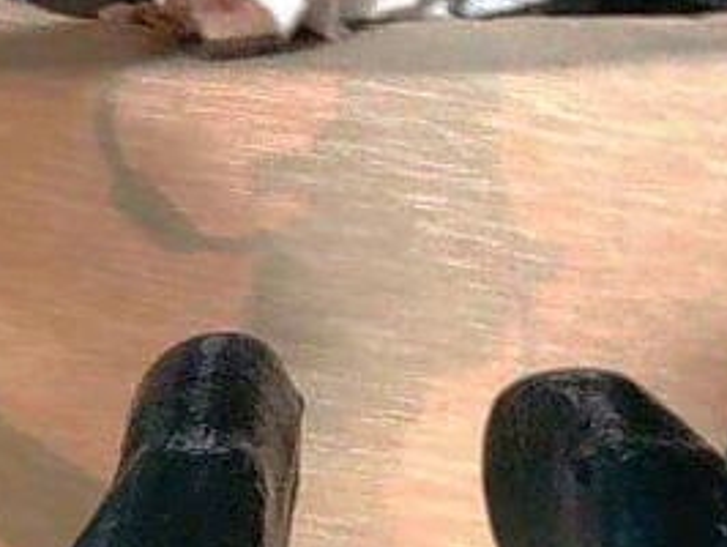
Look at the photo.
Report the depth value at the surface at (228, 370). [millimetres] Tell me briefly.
Depth: 90 mm.

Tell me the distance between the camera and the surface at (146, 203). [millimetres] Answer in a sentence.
The camera is 366 mm from the surface at (146, 203).

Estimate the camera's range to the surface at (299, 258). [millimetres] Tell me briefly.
363 mm or so.

